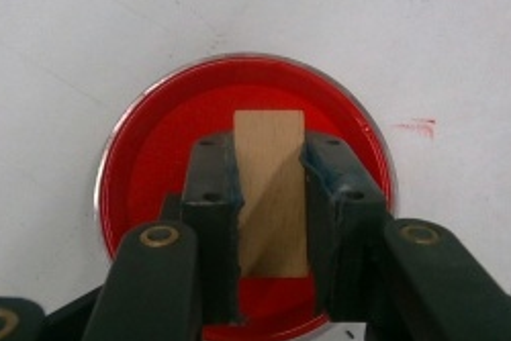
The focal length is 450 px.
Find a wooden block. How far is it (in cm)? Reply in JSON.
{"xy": [268, 131], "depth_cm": 9.5}
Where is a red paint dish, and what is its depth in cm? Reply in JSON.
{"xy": [184, 111], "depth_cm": 12.0}
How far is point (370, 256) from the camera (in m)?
0.081
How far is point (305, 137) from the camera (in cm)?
10.0
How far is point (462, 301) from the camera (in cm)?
6.0
